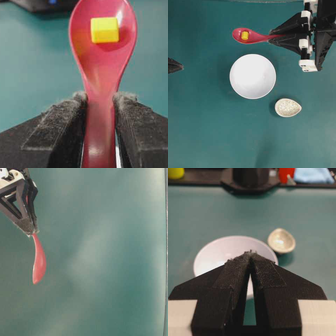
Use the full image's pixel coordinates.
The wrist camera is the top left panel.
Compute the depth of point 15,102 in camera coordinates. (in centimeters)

56.4 centimeters.

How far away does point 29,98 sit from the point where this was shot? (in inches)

22.3 inches.

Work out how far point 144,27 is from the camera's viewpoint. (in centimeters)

64.4 centimeters.

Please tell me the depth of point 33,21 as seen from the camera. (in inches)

26.5 inches.

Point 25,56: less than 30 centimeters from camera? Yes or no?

No.

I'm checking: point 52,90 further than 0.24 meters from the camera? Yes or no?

Yes.

